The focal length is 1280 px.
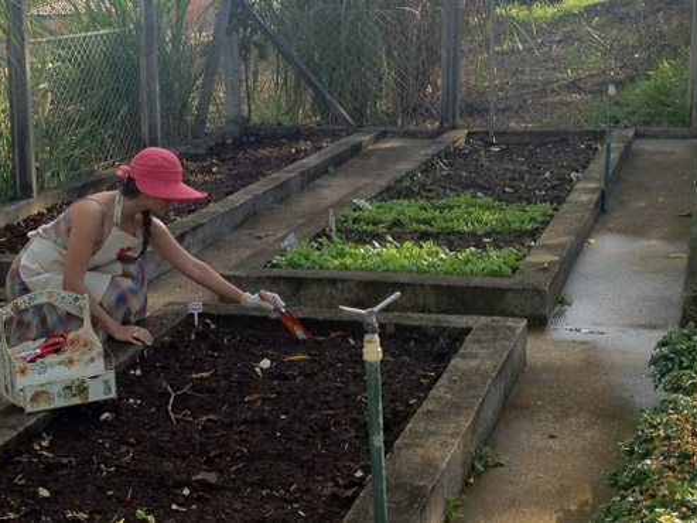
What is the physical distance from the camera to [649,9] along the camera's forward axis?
2020cm

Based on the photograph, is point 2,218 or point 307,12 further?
point 307,12

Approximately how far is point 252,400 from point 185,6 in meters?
7.96

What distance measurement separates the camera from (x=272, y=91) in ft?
47.7

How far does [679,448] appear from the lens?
4507 millimetres

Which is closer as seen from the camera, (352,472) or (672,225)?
(352,472)

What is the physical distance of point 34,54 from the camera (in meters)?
10.2

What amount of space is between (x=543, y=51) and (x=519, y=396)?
15223 mm

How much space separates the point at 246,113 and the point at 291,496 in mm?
10020

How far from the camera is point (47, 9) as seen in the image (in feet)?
39.3

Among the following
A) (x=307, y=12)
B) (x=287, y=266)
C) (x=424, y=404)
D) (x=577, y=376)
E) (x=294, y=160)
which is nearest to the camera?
(x=424, y=404)

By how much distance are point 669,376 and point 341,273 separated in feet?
8.34

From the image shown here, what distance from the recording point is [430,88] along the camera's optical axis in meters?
14.7

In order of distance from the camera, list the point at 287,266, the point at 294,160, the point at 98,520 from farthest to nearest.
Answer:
the point at 294,160, the point at 287,266, the point at 98,520

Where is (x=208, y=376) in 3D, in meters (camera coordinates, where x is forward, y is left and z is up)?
(5.87, 0.64, -0.53)

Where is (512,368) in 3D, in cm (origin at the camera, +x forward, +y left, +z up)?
(599, -77, -50)

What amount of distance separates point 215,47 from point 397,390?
8226 mm

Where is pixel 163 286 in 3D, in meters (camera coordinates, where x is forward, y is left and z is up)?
(8.09, 1.17, -0.16)

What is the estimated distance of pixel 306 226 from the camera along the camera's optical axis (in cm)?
892

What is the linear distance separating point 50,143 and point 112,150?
1.09 m

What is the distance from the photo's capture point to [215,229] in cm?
934

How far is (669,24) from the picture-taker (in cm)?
1786

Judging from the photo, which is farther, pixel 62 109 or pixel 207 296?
pixel 62 109
